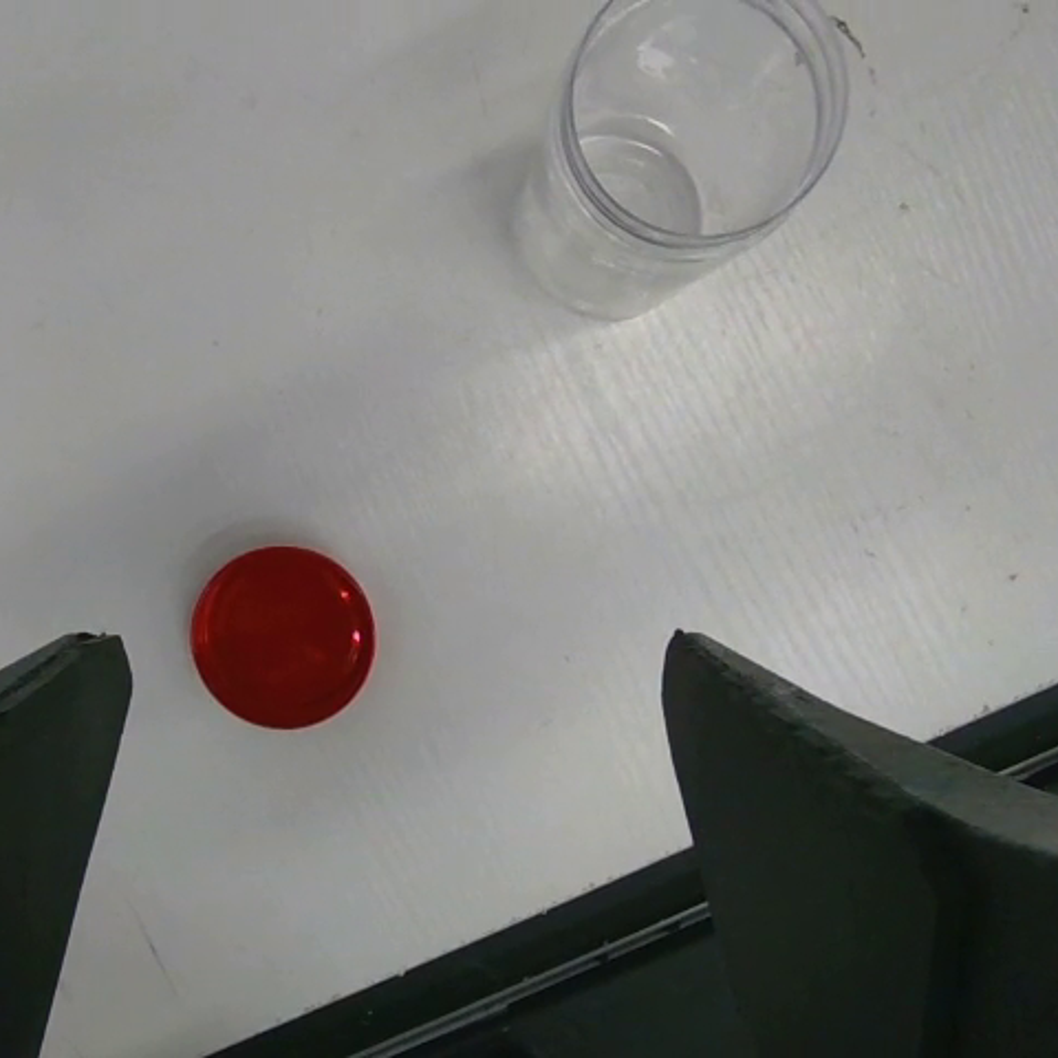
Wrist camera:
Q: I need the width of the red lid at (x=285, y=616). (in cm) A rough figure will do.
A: 6 cm
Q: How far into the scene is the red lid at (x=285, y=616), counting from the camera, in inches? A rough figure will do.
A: 13 in
